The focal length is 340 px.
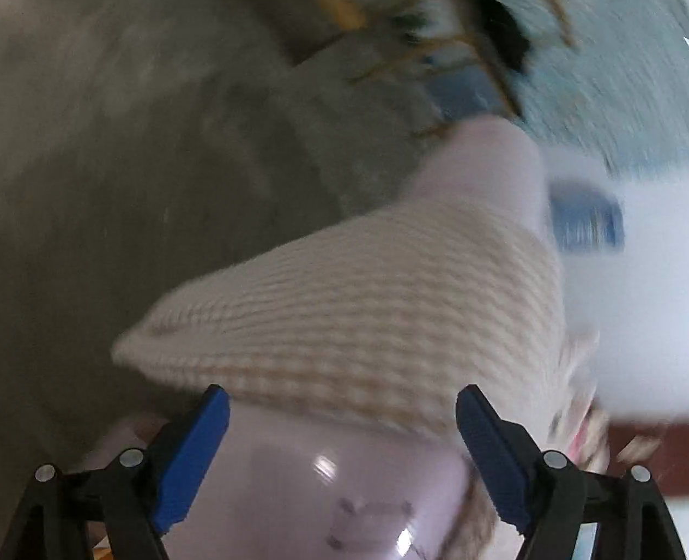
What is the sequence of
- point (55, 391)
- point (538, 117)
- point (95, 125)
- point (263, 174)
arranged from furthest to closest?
1. point (538, 117)
2. point (263, 174)
3. point (95, 125)
4. point (55, 391)

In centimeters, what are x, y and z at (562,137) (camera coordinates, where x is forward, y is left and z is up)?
(124.5, -102.8, 69.7)

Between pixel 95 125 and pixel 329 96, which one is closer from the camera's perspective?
pixel 95 125

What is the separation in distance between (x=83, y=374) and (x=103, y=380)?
32 millimetres

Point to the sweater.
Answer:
(366,320)

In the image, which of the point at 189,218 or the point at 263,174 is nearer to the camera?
the point at 189,218

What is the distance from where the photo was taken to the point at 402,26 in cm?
115.2

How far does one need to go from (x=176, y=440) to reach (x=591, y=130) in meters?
1.779

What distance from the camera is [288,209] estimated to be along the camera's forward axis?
25.47 inches

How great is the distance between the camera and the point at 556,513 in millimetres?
45

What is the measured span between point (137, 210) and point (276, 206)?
0.882 feet

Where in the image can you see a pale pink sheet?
[317, 527]

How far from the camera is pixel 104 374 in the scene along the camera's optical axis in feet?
1.187

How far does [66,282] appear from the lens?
13.36 inches

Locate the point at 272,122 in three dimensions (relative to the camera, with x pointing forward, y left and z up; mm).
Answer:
(635, 148, 329)

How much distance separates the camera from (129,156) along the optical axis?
426mm

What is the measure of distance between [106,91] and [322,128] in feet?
1.609

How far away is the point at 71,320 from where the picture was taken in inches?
13.28

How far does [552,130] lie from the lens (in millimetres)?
1250
